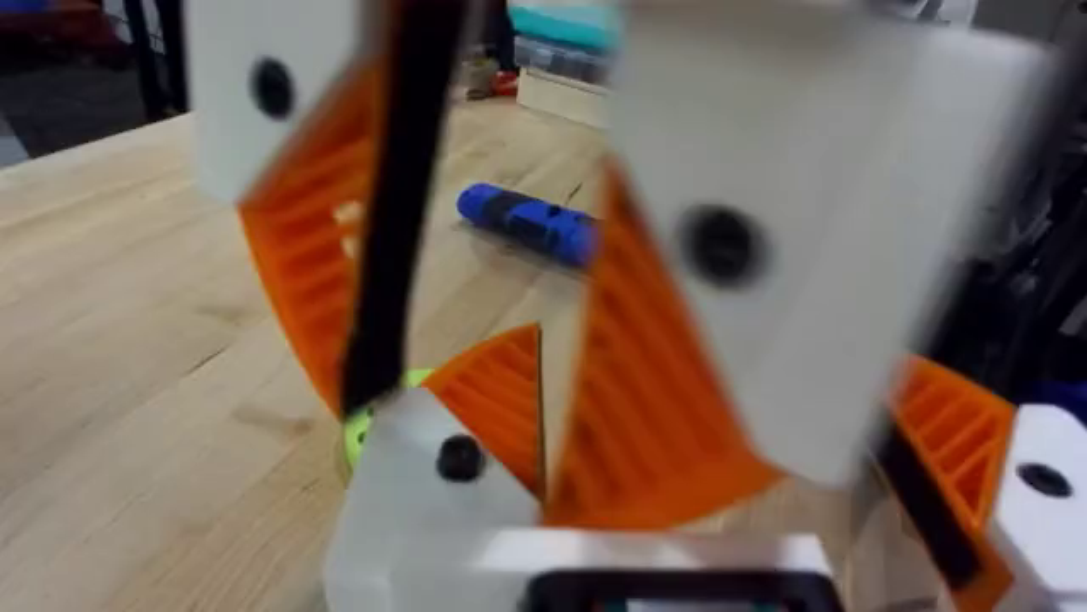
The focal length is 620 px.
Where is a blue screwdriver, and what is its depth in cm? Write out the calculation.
Location: (529, 223)
Edges: (518, 245), (533, 198)
Span in the image = sqrt((533 - 518)^2 + (245 - 198)^2) = 49 px
True span ≈ 4.4 cm
Distance = focal length * true span / span in the image = 620 * 4.4 / 49 = 55.7 cm
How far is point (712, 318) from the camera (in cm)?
6.6
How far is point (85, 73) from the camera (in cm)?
268.7
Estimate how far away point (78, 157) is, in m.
0.572
